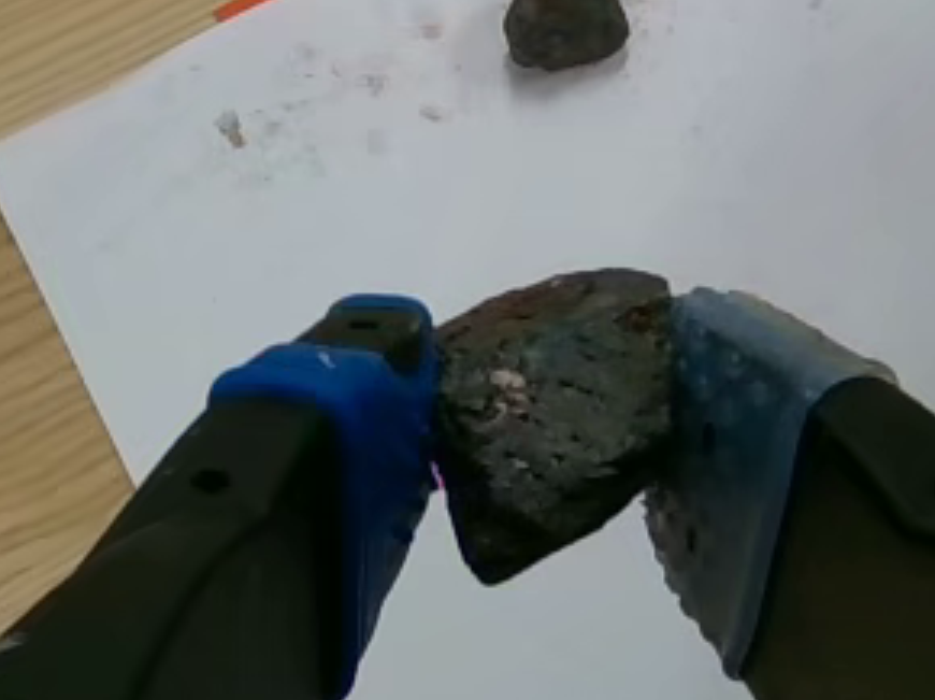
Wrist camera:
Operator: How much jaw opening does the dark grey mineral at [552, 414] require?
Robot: 0.024 meters or so.
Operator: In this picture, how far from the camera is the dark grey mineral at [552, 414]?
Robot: Estimated at 0.134 meters.
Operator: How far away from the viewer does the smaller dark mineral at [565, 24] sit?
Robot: Somewhere near 0.257 meters.
